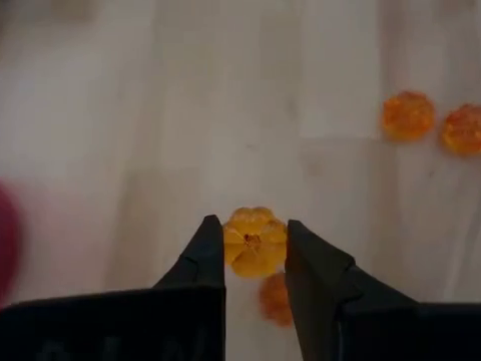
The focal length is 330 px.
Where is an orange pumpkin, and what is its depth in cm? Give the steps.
Position in the image: (256, 236)
Edge pixels: (255, 208), (255, 276)
Size in the image = 276 - 208 = 68 px
Real size: about 2.2 cm
Distance from the camera = focal length * real size / size in the image = 330 * 2.2 / 68 = 10.7 cm
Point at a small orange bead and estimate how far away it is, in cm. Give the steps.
Position in the image: (409, 108)
Edge pixels: (408, 91), (408, 140)
Size in the image = 140 - 91 = 49 px
Real size: about 2.4 cm
Distance from the camera = focal length * real size / size in the image = 330 * 2.4 / 49 = 16.2 cm
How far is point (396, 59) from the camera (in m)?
0.175
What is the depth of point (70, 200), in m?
0.181
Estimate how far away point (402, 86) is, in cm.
17.0
